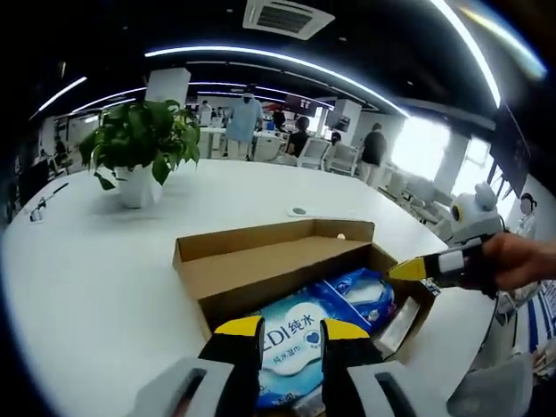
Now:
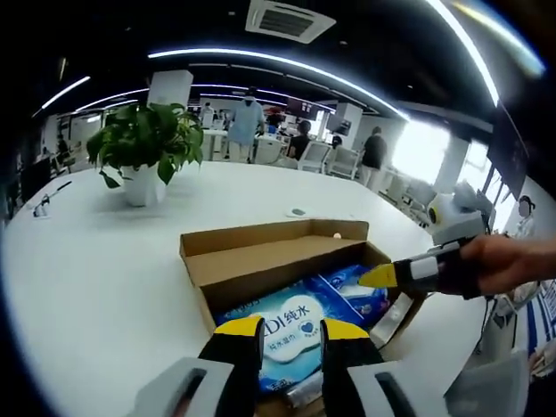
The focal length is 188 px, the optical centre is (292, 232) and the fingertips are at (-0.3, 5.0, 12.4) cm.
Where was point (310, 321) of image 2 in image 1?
[315, 331]
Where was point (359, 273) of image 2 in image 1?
[366, 276]
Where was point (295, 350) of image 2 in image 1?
[300, 362]
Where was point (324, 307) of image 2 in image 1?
[330, 315]
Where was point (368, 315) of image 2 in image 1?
[375, 322]
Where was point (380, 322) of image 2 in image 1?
[388, 330]
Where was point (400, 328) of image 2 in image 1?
[408, 335]
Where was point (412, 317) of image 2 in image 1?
[422, 323]
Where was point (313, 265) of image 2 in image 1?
[317, 271]
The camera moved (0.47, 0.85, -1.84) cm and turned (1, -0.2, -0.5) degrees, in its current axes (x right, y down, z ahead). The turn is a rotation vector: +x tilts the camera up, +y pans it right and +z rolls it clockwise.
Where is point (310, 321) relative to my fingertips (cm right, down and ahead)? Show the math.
In image 1: (315, 331)
Lens distortion: too large to triangulate
Depth ≈ 21.4 cm
Right of the camera ≈ 2.2 cm
Down from the camera ≈ 11.1 cm
Offset = (right, down, depth) − fingertips = (2.2, 11.1, 21.4) − (-0.3, 5.0, 12.4) = (2.5, 6.1, 9.0) cm
If I closed now, would that point be between the fingertips? no
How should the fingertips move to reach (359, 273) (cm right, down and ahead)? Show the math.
In image 1: (366, 276)
Lens distortion: small
Corrected for the turn = (366, 276) rotated by (-1, 0.2, 0.5) degrees = (367, 280)
Shift in x = 367 − 359 = 8 px, too small to triangulate
Depth ≈ 29.0 cm
Right of the camera ≈ 10.9 cm
Down from the camera ≈ 6.7 cm
Offset = (right, down, depth) − fingertips = (10.9, 6.7, 29.0) − (-0.3, 5.0, 12.4) = (11.2, 1.7, 16.6) cm
If I closed now, would that point be between the fingertips? no
